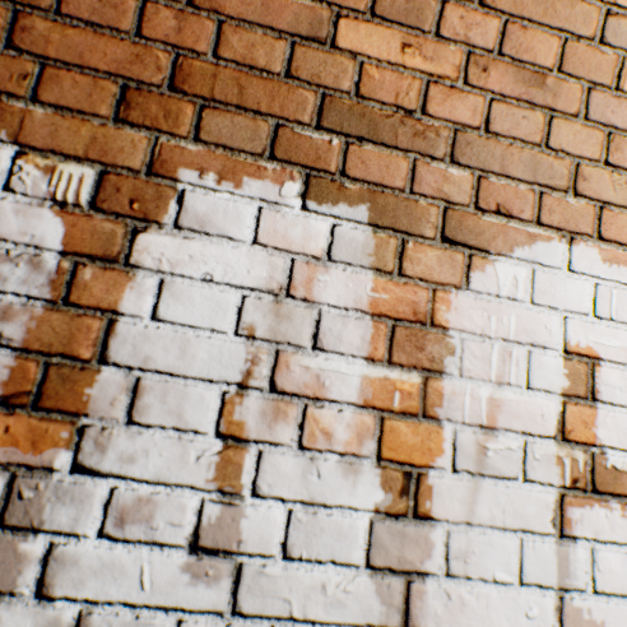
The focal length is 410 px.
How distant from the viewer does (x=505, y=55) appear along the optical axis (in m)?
0.94

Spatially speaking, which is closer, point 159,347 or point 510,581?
point 159,347

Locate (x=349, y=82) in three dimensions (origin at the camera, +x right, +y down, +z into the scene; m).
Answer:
(0.08, -0.51, 0.87)

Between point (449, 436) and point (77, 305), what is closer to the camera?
point (77, 305)

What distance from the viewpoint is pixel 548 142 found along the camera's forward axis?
968 mm

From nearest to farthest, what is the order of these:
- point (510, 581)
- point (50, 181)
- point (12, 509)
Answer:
point (12, 509) → point (50, 181) → point (510, 581)

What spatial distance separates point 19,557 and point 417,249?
2.96 ft

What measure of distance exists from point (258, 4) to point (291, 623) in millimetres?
1194

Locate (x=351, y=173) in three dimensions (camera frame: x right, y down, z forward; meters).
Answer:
(0.08, -0.30, 0.86)

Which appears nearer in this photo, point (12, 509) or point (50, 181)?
point (12, 509)

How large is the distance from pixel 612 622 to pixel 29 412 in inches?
45.8

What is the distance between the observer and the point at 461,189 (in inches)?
36.1

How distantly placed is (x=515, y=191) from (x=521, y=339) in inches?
13.3

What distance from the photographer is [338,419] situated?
0.80m

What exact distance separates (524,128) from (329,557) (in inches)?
39.5

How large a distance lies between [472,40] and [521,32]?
12cm

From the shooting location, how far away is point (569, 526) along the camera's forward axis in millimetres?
876

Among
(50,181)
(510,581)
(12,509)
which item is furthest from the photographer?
(510,581)

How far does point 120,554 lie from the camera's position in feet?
2.24

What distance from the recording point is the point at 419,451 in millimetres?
827

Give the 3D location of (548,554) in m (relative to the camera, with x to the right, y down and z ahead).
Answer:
(0.46, 0.47, 0.86)

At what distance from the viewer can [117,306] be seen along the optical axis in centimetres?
73

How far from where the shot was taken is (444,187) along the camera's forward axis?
35.8 inches
